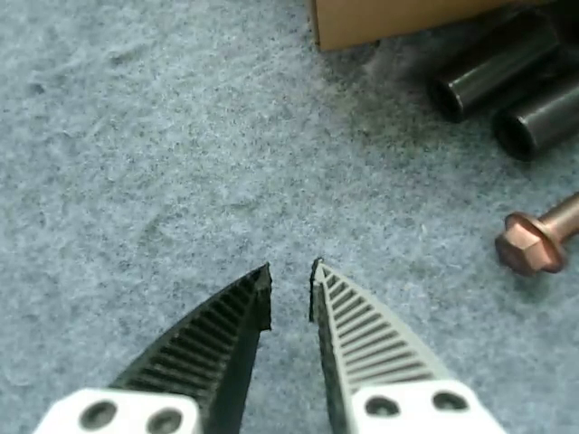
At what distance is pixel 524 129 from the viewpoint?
117 millimetres

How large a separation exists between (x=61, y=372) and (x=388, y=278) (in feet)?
0.396

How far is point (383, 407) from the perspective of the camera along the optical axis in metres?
0.077

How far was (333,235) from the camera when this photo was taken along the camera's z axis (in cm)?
13.7

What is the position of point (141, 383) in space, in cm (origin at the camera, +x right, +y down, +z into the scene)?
(-2.9, 3.3, 8.2)

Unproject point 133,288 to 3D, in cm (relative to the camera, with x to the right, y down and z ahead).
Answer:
(-5.5, 2.6, 14.6)

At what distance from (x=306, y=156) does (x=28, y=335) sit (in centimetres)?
12.1

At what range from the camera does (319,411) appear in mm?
133

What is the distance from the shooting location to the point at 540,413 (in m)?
0.123

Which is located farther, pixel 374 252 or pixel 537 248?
pixel 374 252

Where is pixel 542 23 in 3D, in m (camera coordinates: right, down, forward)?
(0.074, -0.057, 0.119)

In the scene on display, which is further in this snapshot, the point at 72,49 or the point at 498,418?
the point at 72,49

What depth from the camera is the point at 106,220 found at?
0.150 m

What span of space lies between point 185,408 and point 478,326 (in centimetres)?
9.5

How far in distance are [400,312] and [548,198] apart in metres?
0.058

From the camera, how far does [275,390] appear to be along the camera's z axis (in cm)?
13.6

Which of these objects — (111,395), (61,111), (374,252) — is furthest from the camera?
(61,111)

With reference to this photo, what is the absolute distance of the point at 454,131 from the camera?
134 millimetres

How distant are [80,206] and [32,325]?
4.7 cm

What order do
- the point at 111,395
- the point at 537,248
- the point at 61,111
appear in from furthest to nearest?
1. the point at 61,111
2. the point at 537,248
3. the point at 111,395

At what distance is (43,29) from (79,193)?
6.8 cm

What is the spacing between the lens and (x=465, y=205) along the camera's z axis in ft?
0.431

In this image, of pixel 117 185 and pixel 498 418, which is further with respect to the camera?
pixel 117 185
